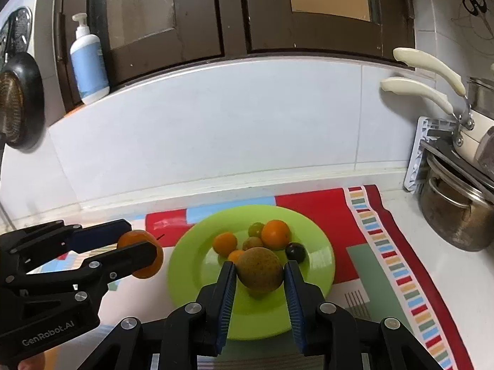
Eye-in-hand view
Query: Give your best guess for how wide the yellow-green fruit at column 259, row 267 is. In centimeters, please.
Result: 2.3 centimeters.
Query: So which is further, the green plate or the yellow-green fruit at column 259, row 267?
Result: The green plate.
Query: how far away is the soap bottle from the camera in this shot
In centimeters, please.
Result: 23.8 centimeters.
